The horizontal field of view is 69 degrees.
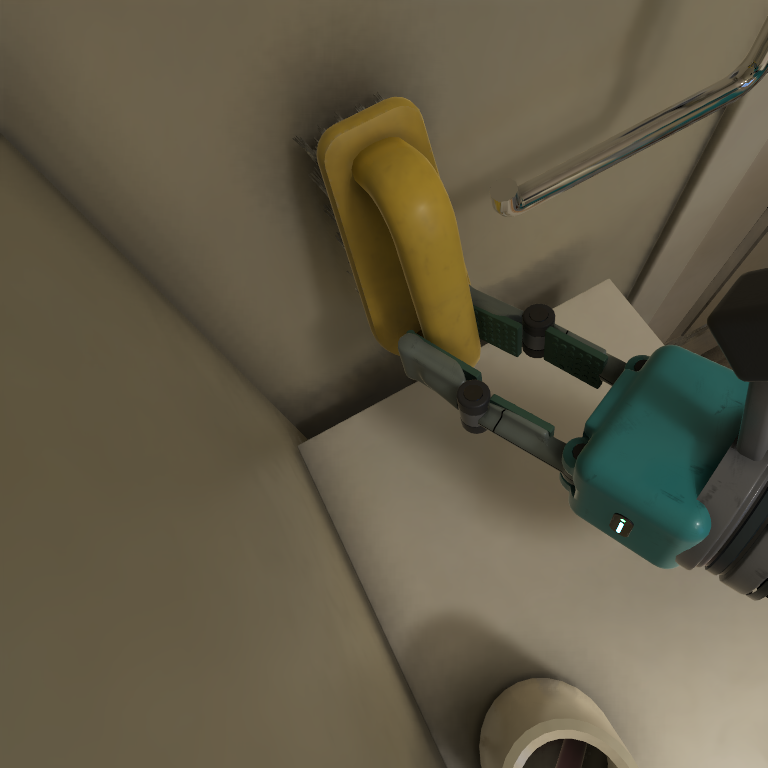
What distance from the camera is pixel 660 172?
459mm

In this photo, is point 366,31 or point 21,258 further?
point 366,31

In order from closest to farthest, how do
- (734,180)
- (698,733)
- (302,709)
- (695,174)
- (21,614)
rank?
(21,614) → (302,709) → (698,733) → (695,174) → (734,180)

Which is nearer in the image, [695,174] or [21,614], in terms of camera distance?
[21,614]

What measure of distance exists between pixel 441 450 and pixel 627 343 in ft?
0.583

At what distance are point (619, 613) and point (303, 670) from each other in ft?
0.887

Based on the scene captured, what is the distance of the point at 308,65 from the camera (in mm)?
235

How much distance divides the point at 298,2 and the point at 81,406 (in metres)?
0.169

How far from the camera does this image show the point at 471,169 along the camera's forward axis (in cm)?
34.2

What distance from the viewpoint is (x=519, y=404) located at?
1.504ft

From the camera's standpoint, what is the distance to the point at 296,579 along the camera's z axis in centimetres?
27.2

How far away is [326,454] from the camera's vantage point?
1.530 feet

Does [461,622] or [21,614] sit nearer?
[21,614]

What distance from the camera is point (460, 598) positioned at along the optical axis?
1.353ft

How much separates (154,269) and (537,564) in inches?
12.79

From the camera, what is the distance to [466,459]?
448 mm

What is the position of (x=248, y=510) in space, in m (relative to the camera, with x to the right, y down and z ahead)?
(-0.061, 0.057, 0.254)

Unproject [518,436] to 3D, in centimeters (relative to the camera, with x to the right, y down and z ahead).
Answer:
(5.8, 2.3, 24.1)

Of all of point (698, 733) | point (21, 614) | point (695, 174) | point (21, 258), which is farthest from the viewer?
point (695, 174)

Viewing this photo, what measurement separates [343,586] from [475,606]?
0.344 ft

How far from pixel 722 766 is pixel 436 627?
19.5 cm

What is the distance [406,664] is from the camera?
40.2 cm

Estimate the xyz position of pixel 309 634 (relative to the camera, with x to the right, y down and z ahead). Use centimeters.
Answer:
(-3.3, 11.0, 24.6)
